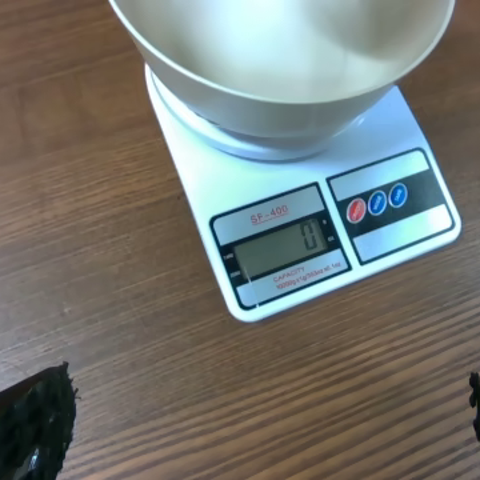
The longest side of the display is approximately 5.1cm.
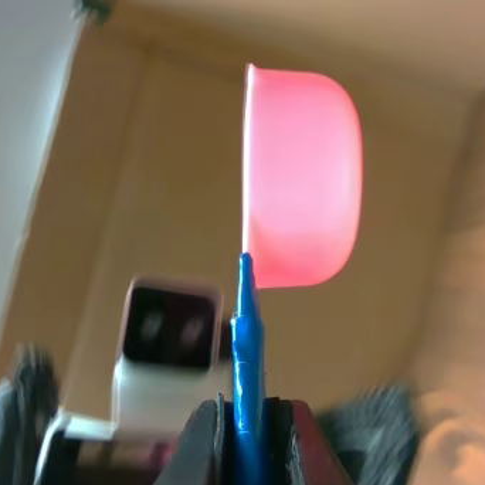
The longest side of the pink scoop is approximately 6.3cm.
